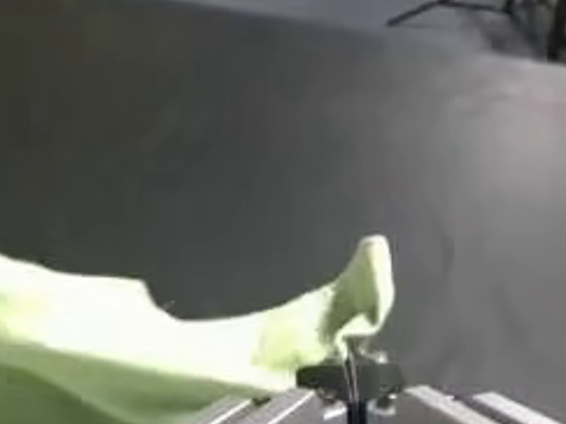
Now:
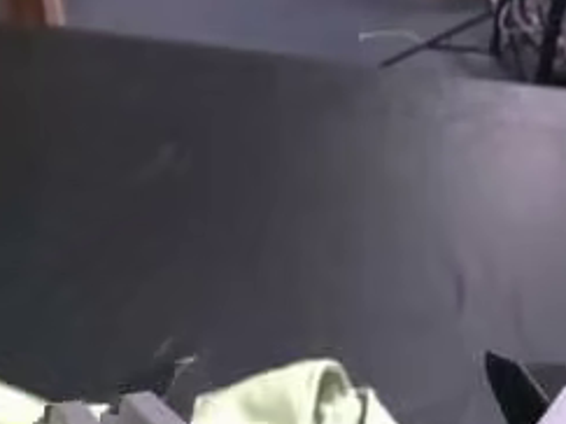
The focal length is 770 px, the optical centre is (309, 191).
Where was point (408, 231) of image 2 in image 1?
[405, 202]
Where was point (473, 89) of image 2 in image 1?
[478, 63]
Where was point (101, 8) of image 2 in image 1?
out of view
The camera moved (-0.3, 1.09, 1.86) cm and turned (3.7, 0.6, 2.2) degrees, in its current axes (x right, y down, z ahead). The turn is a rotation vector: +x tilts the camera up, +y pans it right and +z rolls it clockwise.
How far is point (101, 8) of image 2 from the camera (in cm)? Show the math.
In image 1: out of view, so can't triangulate
Depth by eye ~ 289.4 cm
